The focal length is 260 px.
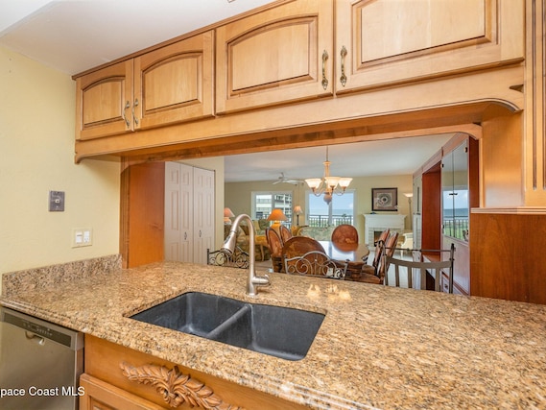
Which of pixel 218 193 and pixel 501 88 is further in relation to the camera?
pixel 218 193

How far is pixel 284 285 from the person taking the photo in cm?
138

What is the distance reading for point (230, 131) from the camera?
110cm

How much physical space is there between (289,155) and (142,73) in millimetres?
3670

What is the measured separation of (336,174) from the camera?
7208 mm

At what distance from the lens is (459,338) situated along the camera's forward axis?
0.84 metres

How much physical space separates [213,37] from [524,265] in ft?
5.31

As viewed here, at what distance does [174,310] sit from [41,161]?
109 centimetres

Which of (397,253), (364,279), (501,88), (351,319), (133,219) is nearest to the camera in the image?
(501,88)

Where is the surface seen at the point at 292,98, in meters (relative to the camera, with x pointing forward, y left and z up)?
(0.98, -0.07, 0.40)

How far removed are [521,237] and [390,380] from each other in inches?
37.1

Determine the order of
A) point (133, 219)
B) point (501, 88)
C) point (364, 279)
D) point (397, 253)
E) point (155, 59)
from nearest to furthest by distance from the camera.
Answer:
point (501, 88) → point (155, 59) → point (133, 219) → point (364, 279) → point (397, 253)

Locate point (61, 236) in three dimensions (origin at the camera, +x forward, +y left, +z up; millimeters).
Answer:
(1461, 1227, -183)

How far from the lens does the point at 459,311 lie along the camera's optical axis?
3.45 feet

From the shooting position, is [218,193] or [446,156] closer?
[446,156]

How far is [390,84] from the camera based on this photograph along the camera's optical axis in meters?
0.87

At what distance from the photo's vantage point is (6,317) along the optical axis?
3.91 ft

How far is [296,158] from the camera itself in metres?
5.17

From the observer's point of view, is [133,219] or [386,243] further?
[386,243]

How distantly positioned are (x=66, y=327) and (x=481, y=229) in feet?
5.79

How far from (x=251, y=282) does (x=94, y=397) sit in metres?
0.71

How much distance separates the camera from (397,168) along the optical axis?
257 inches

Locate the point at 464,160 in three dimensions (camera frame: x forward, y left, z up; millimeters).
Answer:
(2195, -1543, 358)
